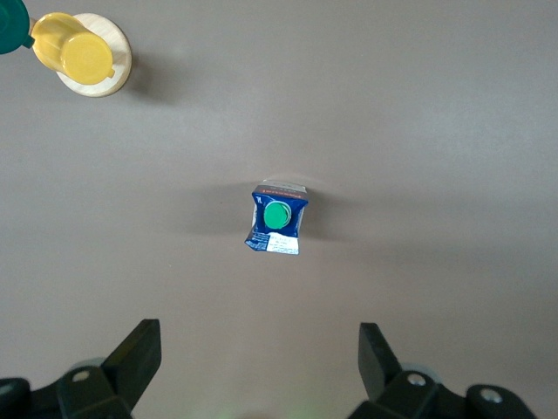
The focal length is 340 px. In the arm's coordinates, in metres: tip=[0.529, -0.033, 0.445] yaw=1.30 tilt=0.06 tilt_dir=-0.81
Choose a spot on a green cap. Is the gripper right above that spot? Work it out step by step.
Green cap: pixel (277, 211)
Going straight down, the gripper lands at: (279, 235)
Gap right in the image ~ -0.002 m
Gap up in the image ~ 0.031 m
Image right, in the arm's axes = (cos(yaw), sin(yaw)) = (cos(1.30), sin(1.30)) = (0.267, 0.964)
Image up, in the arm's axes = (-sin(yaw), cos(yaw)) = (-0.964, 0.267)
Move = gap right * image right + gap up * image up = -0.002 * (0.267, 0.964) + 0.031 * (-0.964, 0.267) = (-0.030, 0.006) m
New position = tip + move = (0.529, -0.033) + (-0.030, 0.006) = (0.499, -0.027) m
Length of the move = sqrt((-0.030)**2 + 0.006**2) = 0.031 m
Lined up (within 0.02 m)? 0.031 >= 0.02, so no
